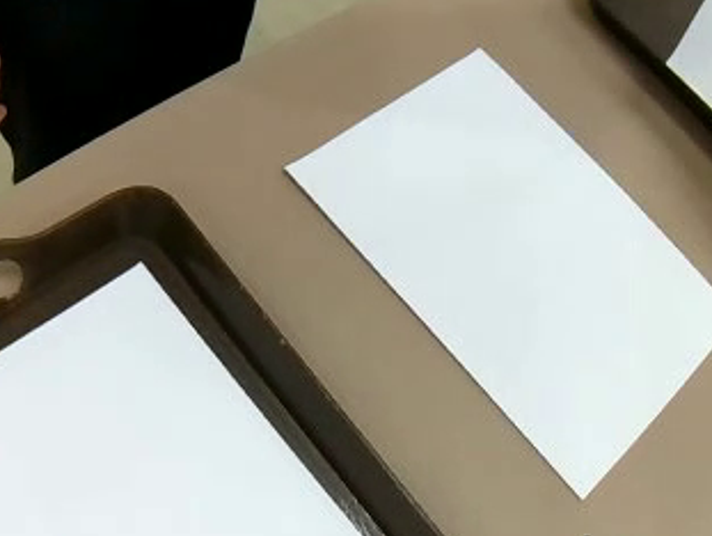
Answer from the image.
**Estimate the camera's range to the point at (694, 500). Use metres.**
0.52

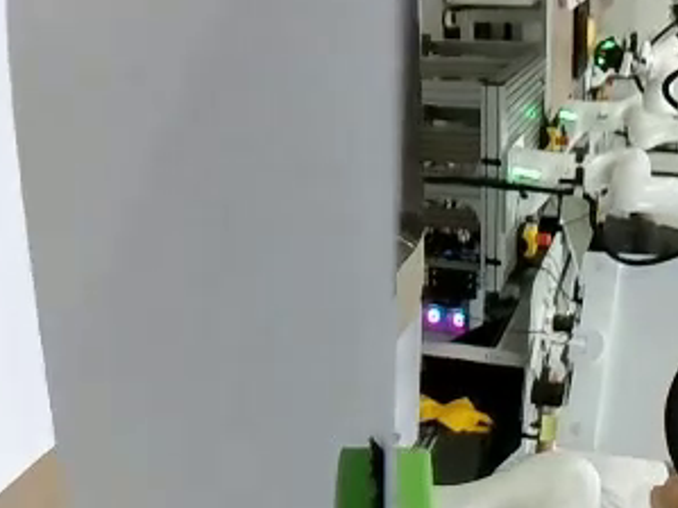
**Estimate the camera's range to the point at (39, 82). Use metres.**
0.37

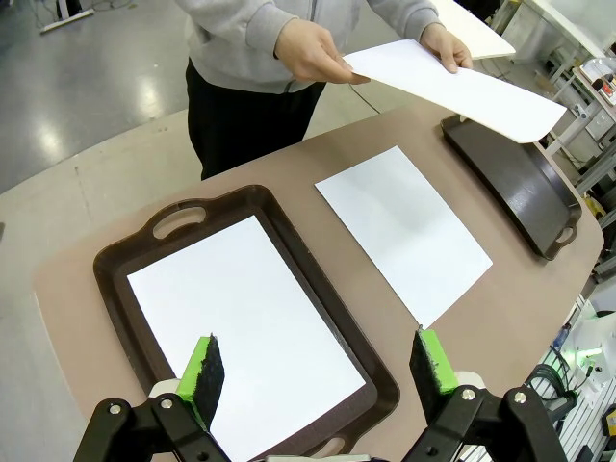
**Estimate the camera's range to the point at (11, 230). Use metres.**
1.21

